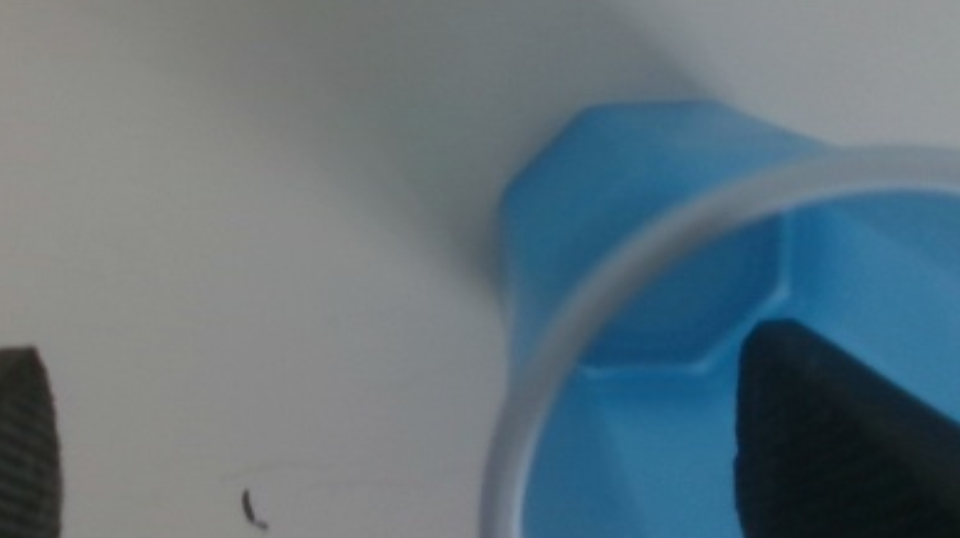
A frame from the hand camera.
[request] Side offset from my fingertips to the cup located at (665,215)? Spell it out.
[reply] Right four centimetres.
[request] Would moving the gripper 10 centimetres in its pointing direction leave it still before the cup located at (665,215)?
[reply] No.
